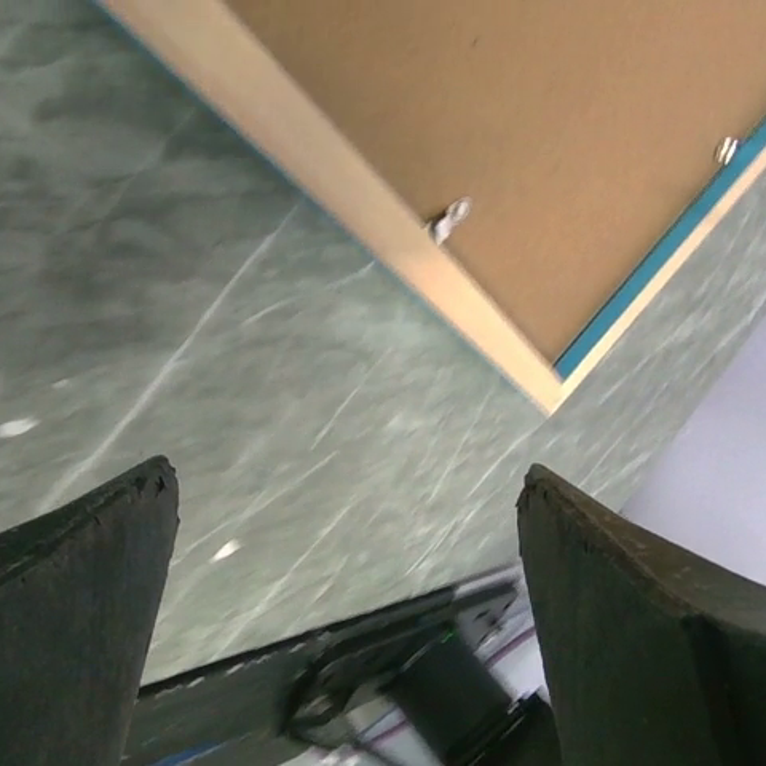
How far forward along the approach axis does the small metal clip at (x=439, y=227) sit relative to the gripper's fingertips?
(A) 8.3 centimeters
(B) 20.2 centimeters
(C) 13.0 centimeters
=> (A)
The small metal clip at (x=439, y=227) - right of the hand or not?
(A) No
(B) Yes
=> (B)
